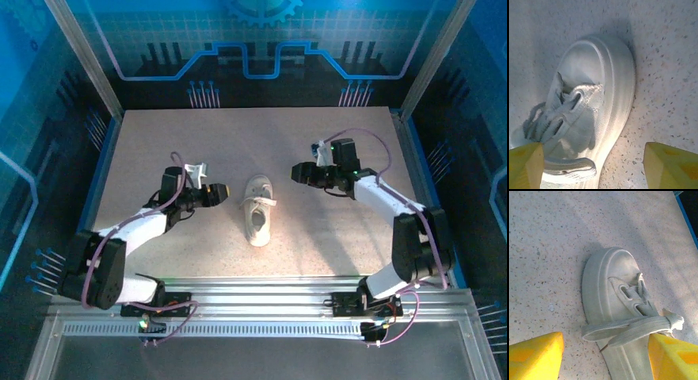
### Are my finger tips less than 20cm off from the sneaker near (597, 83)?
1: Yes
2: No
1

